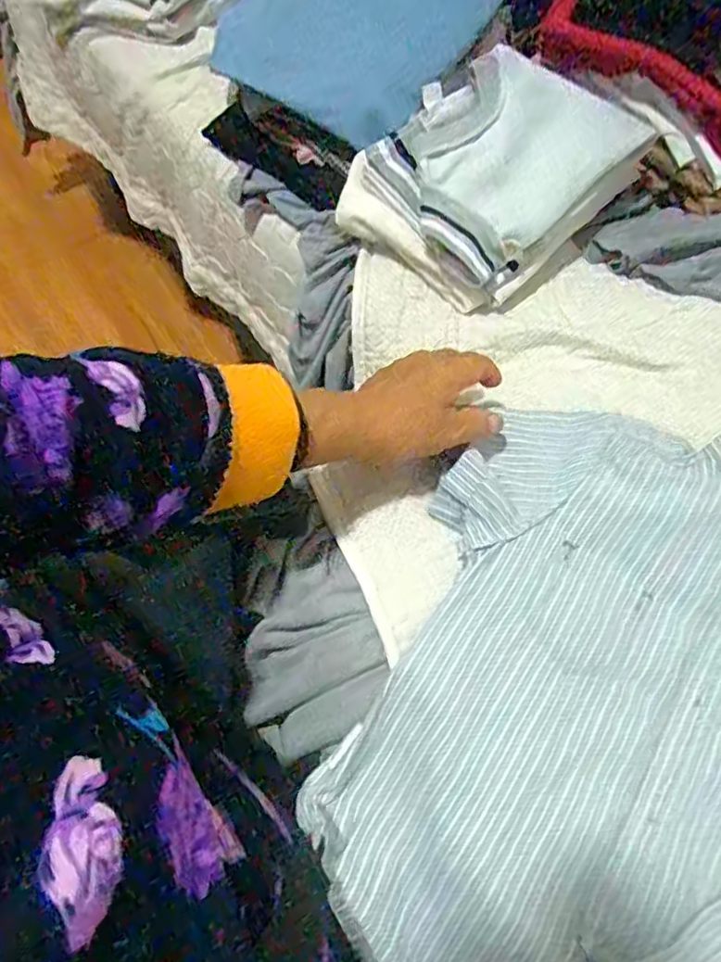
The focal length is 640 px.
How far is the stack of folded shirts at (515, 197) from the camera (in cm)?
57.0
